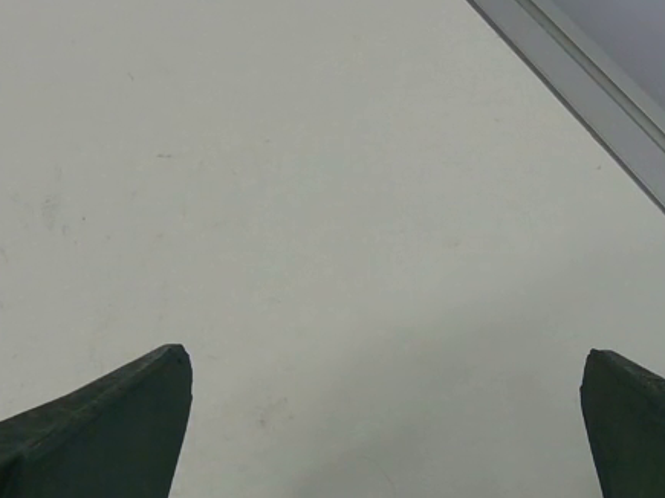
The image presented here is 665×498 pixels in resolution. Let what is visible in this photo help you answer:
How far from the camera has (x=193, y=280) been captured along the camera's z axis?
275 mm

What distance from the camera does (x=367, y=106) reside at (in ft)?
1.066

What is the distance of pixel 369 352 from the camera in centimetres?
24.9

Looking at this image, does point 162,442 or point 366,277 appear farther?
point 366,277

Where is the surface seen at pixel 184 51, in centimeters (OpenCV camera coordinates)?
(-7.6, -10.3, 36.0)

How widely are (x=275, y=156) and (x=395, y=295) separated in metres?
0.093

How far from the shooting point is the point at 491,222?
10.96 inches

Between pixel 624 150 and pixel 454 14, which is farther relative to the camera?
pixel 454 14

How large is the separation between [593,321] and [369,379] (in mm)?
89

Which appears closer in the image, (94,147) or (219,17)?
(94,147)

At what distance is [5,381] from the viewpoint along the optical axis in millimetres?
257

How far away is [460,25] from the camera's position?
0.353m

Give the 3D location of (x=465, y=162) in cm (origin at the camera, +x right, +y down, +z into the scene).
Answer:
(6.1, -3.9, 29.8)

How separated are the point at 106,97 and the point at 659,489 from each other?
0.314 meters

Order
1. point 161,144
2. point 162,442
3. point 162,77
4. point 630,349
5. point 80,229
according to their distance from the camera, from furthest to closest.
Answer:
point 162,77, point 161,144, point 80,229, point 630,349, point 162,442

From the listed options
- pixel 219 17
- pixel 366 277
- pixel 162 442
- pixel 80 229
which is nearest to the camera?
pixel 162 442

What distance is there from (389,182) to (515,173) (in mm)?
57

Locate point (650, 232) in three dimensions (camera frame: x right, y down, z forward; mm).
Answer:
(133, -7, 265)

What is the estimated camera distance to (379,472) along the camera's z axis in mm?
222

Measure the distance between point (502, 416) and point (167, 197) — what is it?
0.563 feet

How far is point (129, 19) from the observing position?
37.9cm

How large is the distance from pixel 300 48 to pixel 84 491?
29.0 cm

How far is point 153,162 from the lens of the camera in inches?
12.41
